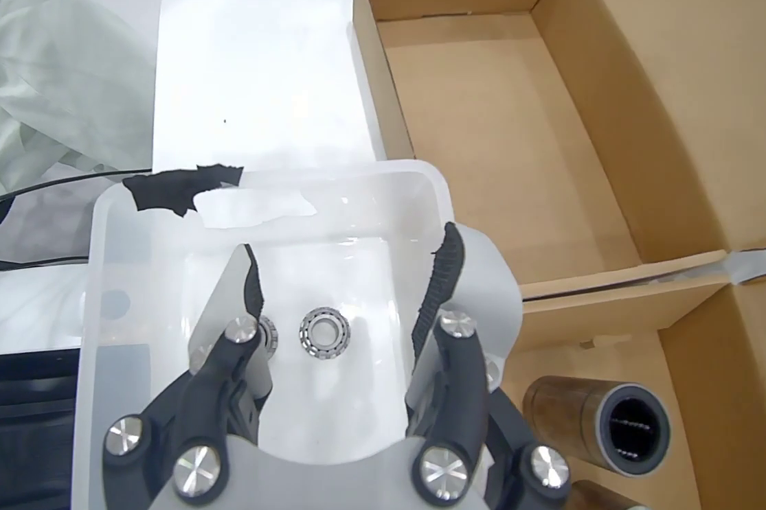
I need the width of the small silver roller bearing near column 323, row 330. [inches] 1.5 in
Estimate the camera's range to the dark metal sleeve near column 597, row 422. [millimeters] 171 mm
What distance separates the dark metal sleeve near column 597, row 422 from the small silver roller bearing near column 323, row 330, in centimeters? 17.5 cm
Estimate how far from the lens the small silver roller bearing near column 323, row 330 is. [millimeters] 248 mm
